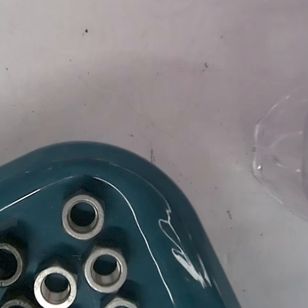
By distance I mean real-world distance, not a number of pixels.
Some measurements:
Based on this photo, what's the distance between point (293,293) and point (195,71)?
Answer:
12.6 cm
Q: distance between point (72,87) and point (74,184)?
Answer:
5.1 cm
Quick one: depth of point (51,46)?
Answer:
17.3 cm
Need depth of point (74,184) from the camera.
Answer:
17.2 cm
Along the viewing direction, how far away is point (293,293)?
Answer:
20.0 cm
